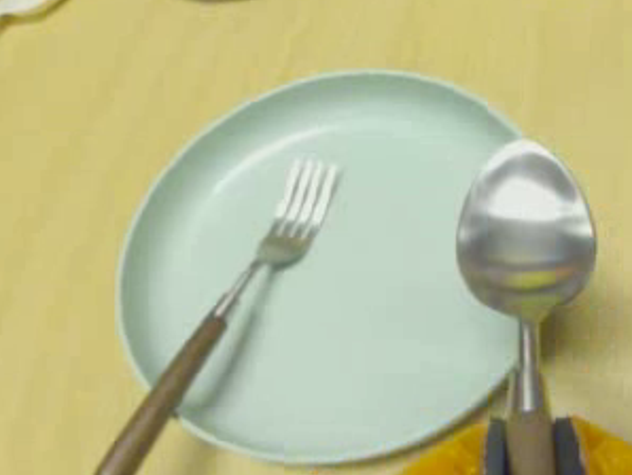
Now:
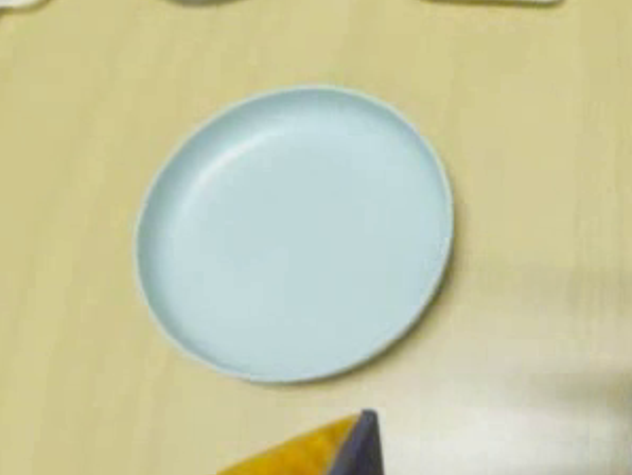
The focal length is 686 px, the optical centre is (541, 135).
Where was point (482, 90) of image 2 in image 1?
[580, 75]
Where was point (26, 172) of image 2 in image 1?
[10, 188]
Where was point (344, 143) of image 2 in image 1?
[403, 141]
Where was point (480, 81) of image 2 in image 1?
[576, 66]
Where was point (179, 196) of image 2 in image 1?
[184, 211]
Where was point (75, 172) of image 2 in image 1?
[65, 187]
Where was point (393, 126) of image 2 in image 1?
[469, 115]
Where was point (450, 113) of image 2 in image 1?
[541, 104]
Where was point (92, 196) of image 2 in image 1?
[81, 214]
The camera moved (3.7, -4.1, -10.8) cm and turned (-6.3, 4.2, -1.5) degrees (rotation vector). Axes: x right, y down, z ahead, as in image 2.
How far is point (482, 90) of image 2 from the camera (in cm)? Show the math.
Same point in image 1: (580, 75)
Lens distortion: too large to triangulate
Depth by eye ≈ 46.9 cm
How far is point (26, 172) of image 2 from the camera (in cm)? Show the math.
Same point in image 1: (10, 188)
Lens distortion: too large to triangulate
Depth by eye ≈ 43.7 cm
